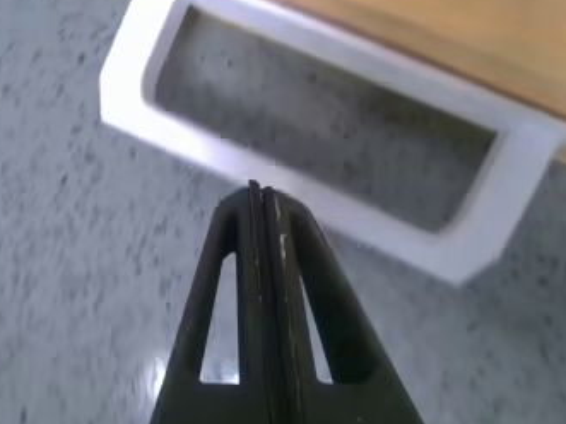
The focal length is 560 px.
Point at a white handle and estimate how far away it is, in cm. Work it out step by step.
Location: (453, 252)
Endpoints: (114, 40), (524, 208)
Size in the image = √((524 − 114)² + (208 − 40)²) = 443 px
Actual size ≈ 14.5 cm
Depth = focal length × actual size ÷ size in the image = 560 × 14.5 ÷ 443 = 18.3 cm
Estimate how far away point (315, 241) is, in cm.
10.7
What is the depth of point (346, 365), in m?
0.086
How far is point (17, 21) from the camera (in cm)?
24.7
